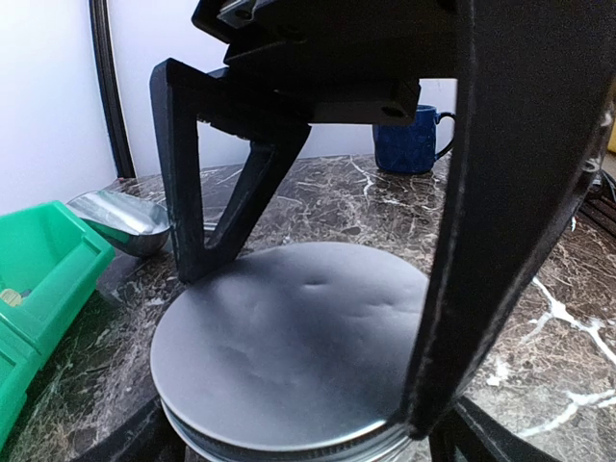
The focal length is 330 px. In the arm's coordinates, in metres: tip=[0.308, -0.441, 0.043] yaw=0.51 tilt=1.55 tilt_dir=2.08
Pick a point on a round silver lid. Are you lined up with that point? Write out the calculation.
Round silver lid: pixel (281, 353)
Spot straight below the gripper: (308, 407)
Offset right in the picture ≈ -0.003 m
Offset up in the picture ≈ -0.007 m, after correcting for the viewing angle (in raw pixels, the point is above the landing spot)
Picture right, in the arm's axes = (cos(yaw), sin(yaw)) = (cos(0.51), sin(0.51)) = (0.873, 0.488)
Picture up, in the arm's axes = (-sin(yaw), cos(yaw)) = (-0.488, 0.873)
Move = offset right × picture right + offset up × picture up = -0.003 × (0.873, 0.488) + (-0.007) × (-0.488, 0.873) = (0.001, -0.008) m
Target = tip + move = (0.308, -0.441) + (0.001, -0.008) = (0.309, -0.449) m
Length of the move = √(0.001² + (-0.008)²) = 0.008 m
Lined up (within 0.02 m)? 0.008 < 0.02, so yes
